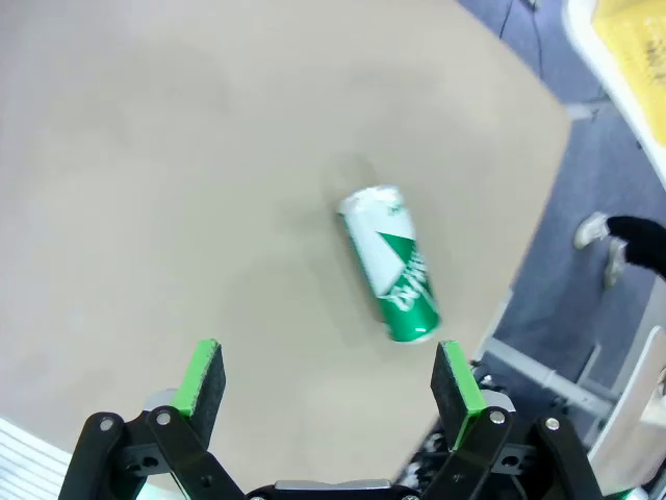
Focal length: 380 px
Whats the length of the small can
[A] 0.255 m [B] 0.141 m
B
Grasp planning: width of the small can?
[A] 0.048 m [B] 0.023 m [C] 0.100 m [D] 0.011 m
A
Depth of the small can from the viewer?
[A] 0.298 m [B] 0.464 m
A
